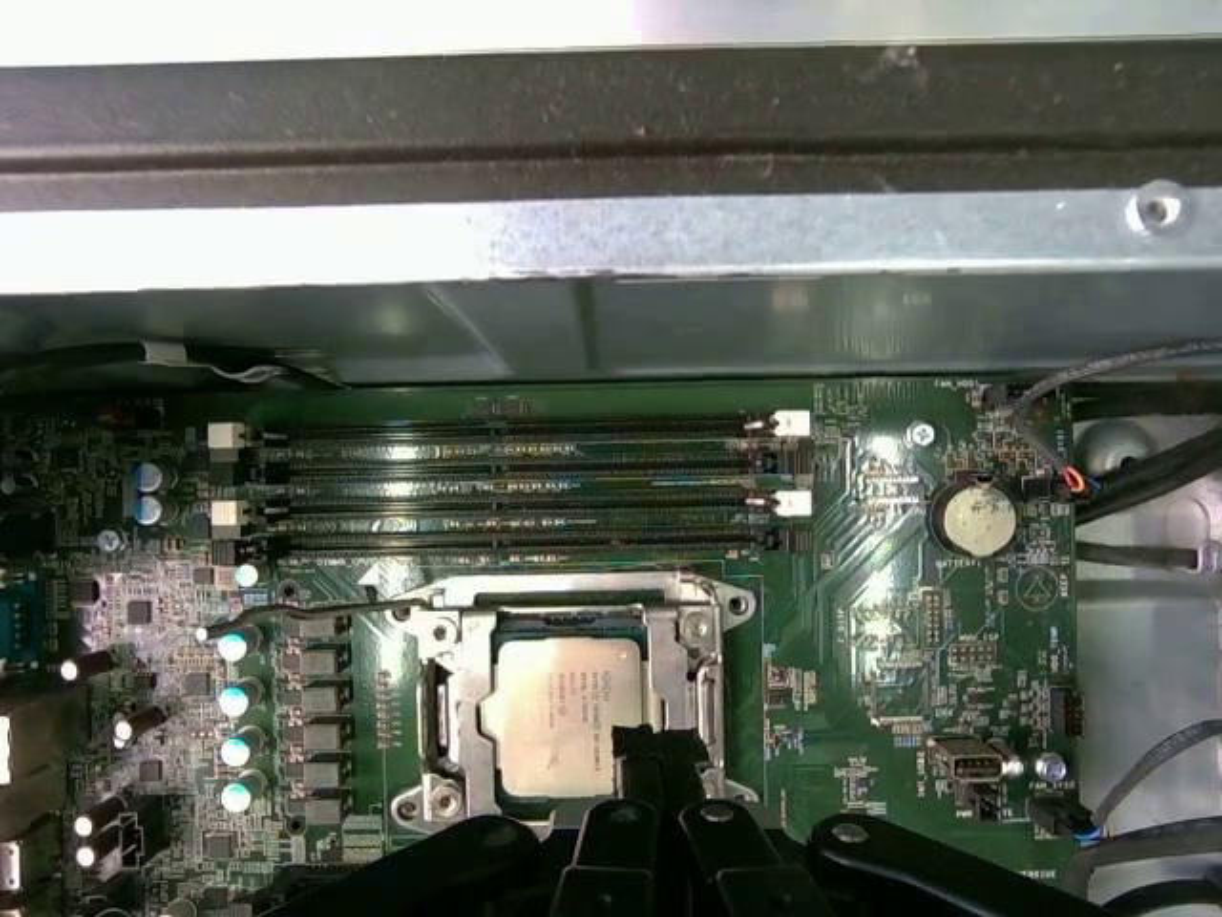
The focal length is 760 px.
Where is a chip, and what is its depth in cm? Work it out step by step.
Position in the image: (566, 688)
Endpoints: (482, 718), (642, 718)
Size in pixels = 642 - 482 = 160 px
Actual size: about 4.3 cm
Distance = focal length * actual size / size in pixels = 760 * 4.3 / 160 = 20.4 cm
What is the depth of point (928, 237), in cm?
6.3
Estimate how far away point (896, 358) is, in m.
0.18
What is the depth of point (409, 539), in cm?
21.1
